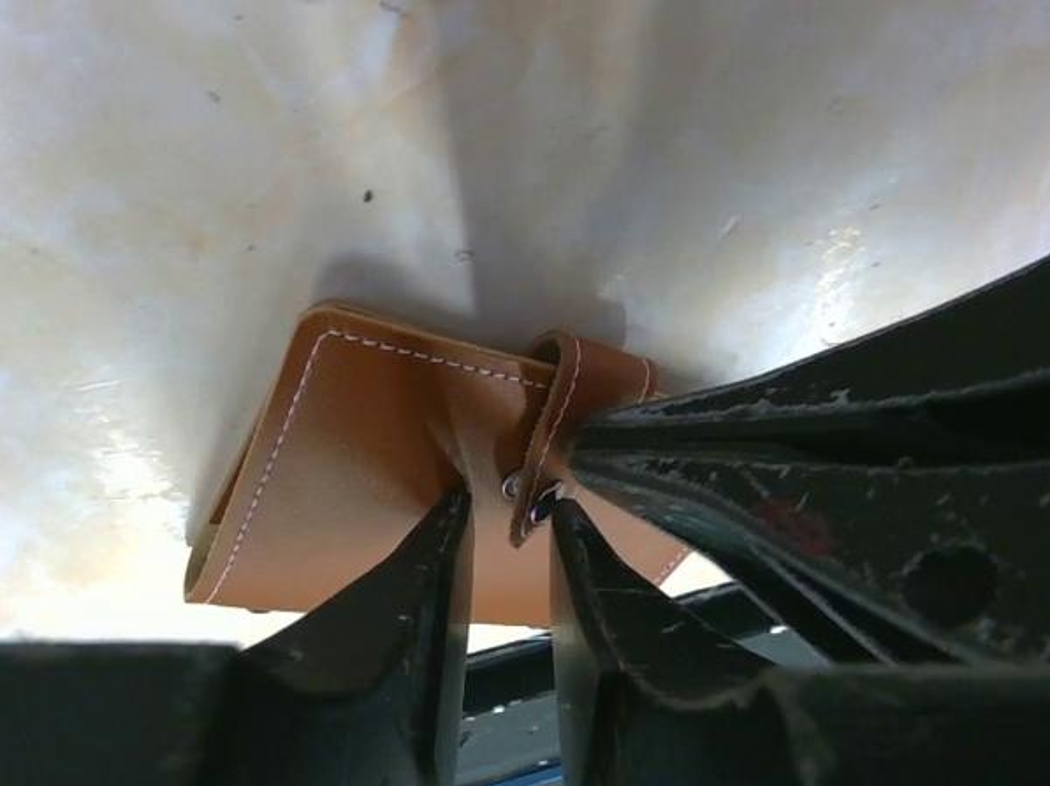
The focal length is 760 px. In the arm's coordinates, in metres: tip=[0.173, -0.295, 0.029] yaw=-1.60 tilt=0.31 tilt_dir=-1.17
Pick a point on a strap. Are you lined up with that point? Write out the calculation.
Strap: at (556, 396)
Where the gripper would land: (496, 502)
Gap right in the picture ≈ 0.011 m
Gap up in the picture ≈ 0.026 m
Picture right, in the arm's axes = (cos(yaw), sin(yaw)) = (cos(-1.60), sin(-1.60)) = (-0.029, -1.000)
Picture up, in the arm's axes = (-sin(yaw), cos(yaw)) = (1.000, -0.029)
Move = gap right · picture right + gap up · picture up = 0.011 · (-0.029, -1.000) + 0.026 · (1.000, -0.029) = (0.026, -0.012) m
New position = tip + move = (0.173, -0.295) + (0.026, -0.012) = (0.199, -0.307) m
Length of the move = √(0.026² + (-0.012)²) = 0.029 m
Lined up (within 0.02 m)? 0.029 ≥ 0.02, so no
